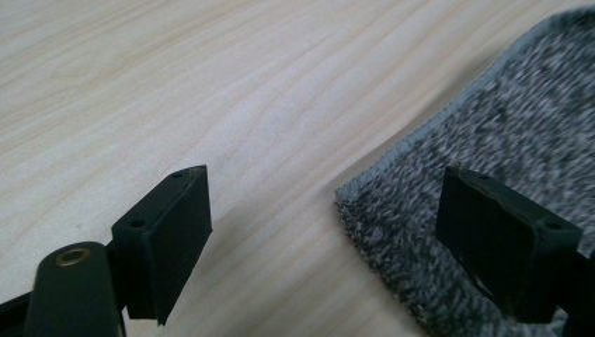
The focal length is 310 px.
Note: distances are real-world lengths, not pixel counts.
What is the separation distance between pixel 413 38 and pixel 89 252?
16.2 centimetres

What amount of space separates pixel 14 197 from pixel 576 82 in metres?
0.238

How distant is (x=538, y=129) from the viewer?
0.136m

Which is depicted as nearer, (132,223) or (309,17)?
(132,223)

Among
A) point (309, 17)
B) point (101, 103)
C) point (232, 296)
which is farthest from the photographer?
point (309, 17)

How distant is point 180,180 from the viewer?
0.084m

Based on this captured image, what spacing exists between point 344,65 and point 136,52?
9.6cm

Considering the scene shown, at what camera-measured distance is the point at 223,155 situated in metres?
0.125

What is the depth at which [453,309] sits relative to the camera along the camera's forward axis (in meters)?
0.093

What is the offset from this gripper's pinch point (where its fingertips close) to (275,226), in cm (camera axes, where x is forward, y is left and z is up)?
(0.3, 1.8, -1.5)

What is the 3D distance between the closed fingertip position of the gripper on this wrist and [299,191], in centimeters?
1.2

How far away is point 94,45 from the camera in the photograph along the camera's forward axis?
0.138 meters

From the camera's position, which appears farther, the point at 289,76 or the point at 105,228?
the point at 289,76

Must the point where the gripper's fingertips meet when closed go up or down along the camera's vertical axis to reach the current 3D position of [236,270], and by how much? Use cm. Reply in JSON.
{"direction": "down", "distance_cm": 2.9}

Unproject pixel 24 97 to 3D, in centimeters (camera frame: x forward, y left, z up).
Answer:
(12.6, 11.4, 3.0)

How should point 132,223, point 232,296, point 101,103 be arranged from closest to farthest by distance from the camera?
1. point 132,223
2. point 232,296
3. point 101,103

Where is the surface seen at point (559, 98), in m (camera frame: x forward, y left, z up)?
(0.136, -0.118, 0.031)

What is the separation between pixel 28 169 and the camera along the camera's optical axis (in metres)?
0.116

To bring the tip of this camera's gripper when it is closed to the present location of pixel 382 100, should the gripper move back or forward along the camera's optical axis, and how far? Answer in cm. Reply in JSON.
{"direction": "forward", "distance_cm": 2.7}

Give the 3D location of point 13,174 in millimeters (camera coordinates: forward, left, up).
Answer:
(115, 108, -2)

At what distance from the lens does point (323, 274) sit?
0.367 feet

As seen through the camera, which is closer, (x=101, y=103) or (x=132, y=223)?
(x=132, y=223)

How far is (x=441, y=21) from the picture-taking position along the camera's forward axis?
0.161 metres

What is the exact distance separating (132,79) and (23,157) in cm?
5.1

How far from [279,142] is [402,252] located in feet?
0.212

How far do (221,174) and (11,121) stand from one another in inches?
3.44

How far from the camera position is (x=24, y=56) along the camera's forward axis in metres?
0.133
